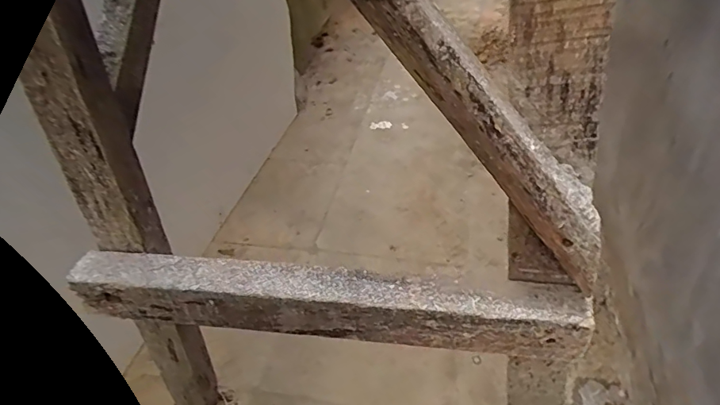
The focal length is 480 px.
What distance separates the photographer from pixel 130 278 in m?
0.478

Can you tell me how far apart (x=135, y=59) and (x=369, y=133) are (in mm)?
859

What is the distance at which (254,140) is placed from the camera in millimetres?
1134

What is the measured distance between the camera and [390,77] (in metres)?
1.514

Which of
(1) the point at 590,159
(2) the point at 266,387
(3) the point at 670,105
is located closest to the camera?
(1) the point at 590,159

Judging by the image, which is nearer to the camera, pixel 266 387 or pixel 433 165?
pixel 266 387

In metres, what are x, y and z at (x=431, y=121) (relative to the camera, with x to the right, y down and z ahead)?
(0.194, -0.218, 1.289)

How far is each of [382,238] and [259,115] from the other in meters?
0.379

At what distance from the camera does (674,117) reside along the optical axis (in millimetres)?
587

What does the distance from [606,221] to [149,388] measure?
79.2 centimetres

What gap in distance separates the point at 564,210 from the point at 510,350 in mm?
163

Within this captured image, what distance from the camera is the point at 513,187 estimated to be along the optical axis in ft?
1.116

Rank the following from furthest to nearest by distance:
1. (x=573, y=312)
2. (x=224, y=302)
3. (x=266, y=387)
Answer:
(x=266, y=387)
(x=224, y=302)
(x=573, y=312)

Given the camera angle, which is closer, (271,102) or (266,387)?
(266,387)

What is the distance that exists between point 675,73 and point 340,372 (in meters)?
0.619

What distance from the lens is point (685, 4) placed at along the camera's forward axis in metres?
0.567

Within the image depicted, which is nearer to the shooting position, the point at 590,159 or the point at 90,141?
the point at 590,159

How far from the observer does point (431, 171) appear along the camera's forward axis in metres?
1.145

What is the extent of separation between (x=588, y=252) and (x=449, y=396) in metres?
0.435

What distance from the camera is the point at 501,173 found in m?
0.336

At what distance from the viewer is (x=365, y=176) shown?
1157 millimetres

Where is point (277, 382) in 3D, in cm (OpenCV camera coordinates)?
(-12.8, 28.0, 74.3)

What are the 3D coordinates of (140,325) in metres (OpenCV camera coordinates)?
(-0.277, 0.156, 0.601)
